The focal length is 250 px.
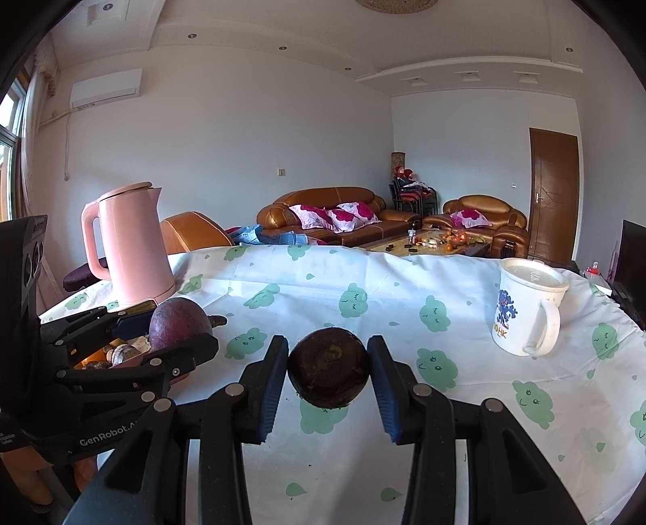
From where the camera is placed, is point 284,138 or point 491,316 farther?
point 284,138

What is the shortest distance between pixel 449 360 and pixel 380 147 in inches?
175.49

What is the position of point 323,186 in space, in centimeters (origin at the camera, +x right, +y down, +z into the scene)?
(-3.9, -128.2, 329.7)

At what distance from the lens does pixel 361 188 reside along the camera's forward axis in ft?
11.59

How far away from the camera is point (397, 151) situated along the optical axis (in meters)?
4.12

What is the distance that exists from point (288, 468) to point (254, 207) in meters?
2.86

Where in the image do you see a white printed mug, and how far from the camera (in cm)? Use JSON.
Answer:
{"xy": [525, 309], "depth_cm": 20.3}

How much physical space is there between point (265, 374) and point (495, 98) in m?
4.68

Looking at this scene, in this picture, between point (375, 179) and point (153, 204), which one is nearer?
point (153, 204)

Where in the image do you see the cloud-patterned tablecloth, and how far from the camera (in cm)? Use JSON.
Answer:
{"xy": [363, 291], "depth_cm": 38.1}

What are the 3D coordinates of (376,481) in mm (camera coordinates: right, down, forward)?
(35, 139, 126)

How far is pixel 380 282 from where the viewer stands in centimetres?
37.6

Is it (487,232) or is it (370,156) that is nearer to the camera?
(487,232)

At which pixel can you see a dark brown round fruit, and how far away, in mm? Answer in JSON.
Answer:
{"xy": [328, 371], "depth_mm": 107}

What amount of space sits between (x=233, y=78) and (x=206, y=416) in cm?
323.3

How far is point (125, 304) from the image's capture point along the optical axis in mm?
364

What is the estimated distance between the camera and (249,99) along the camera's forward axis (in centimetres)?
225.4

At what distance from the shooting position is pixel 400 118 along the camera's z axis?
3.83 meters

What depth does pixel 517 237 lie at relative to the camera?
235.3 cm

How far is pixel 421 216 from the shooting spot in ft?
11.73
